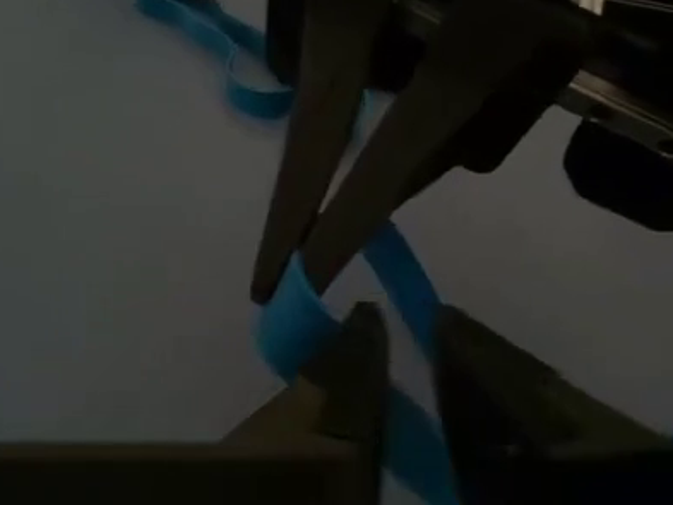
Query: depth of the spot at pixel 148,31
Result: Close to 354 millimeters.
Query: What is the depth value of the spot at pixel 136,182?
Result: The camera is 255 millimeters from the spot at pixel 136,182.
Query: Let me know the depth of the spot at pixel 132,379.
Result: I'd say 190 millimeters.
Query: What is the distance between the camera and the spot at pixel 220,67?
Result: Roughly 337 millimeters.
